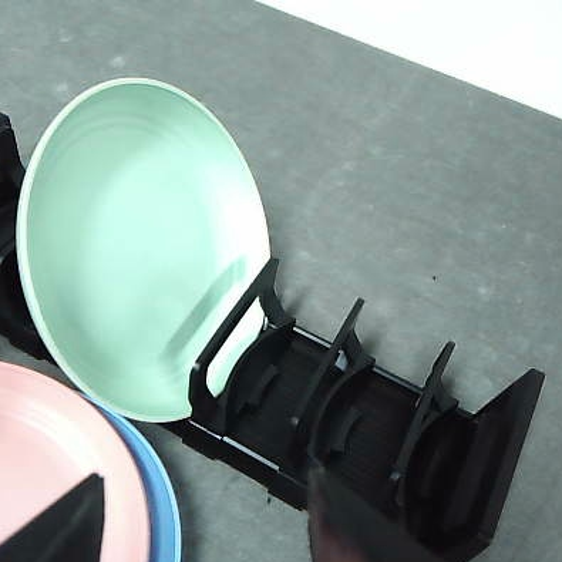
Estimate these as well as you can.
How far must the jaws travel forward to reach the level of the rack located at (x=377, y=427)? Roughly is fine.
27 centimetres.
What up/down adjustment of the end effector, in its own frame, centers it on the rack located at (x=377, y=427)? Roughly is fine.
14 centimetres down.
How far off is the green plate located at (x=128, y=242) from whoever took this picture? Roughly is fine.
40 centimetres.
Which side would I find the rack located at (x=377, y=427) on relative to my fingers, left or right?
Right.
